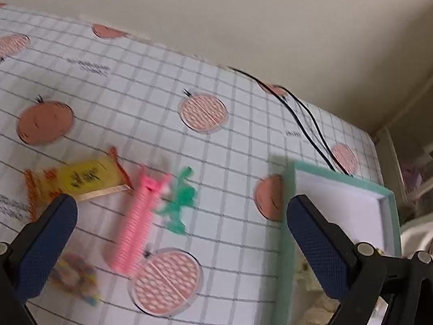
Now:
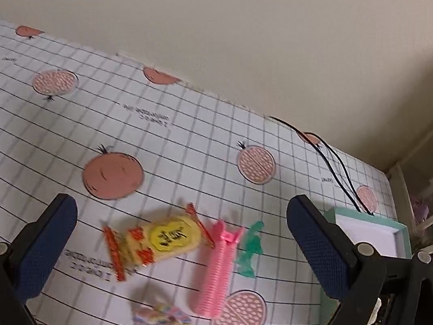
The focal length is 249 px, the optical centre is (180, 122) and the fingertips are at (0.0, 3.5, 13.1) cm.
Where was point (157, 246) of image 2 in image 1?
[68, 187]
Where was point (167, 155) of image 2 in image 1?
[102, 102]
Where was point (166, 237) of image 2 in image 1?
[78, 178]
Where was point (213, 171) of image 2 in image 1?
[149, 118]
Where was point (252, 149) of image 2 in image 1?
[199, 98]
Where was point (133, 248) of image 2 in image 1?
[45, 188]
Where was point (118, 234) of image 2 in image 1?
[35, 175]
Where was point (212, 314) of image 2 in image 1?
[126, 270]
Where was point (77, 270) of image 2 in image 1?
[1, 212]
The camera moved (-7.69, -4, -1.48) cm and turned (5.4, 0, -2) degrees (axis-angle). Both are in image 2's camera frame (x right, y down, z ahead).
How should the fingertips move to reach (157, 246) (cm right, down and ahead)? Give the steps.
In image 1: (68, 187)
Lens distortion: too large to triangulate
Depth ≈ 20.0 cm
Right of the camera ≈ -2.0 cm
Down from the camera ≈ 11.0 cm
From the fingertips = (right, down, depth) − fingertips = (-2.0, 11.0, 20.0) − (0.0, 3.5, 13.1) = (-2.0, 7.5, 6.9) cm
Between the fingers? no
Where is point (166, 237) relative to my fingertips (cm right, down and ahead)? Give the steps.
In image 1: (78, 178)
Lens distortion: too large to triangulate
Depth ≈ 20.8 cm
Right of the camera ≈ -1.2 cm
Down from the camera ≈ 10.4 cm
From the fingertips = (right, down, depth) − fingertips = (-1.2, 10.4, 20.8) − (0.0, 3.5, 13.1) = (-1.2, 6.9, 7.7) cm
Between the fingers? no
